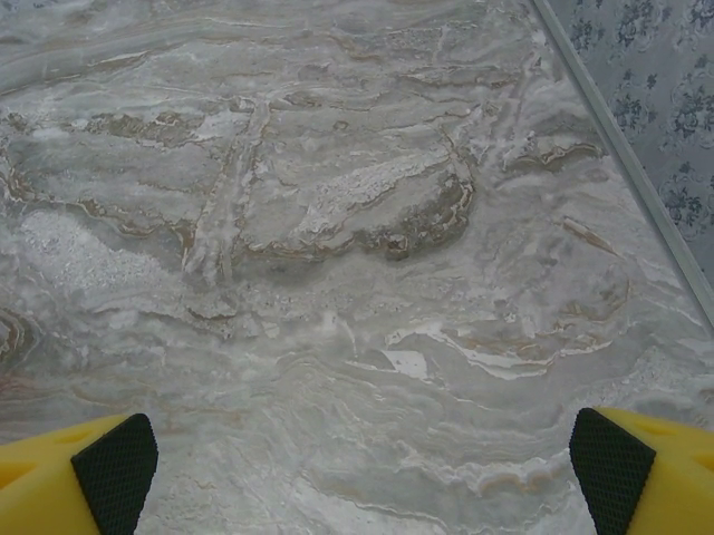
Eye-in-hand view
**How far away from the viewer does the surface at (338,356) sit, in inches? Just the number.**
13.3

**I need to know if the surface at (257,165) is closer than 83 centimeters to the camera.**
yes

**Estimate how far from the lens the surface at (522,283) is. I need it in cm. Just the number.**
35.2

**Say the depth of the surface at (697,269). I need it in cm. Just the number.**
36.3

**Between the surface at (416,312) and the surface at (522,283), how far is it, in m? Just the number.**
0.090

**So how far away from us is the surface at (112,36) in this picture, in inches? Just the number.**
19.2

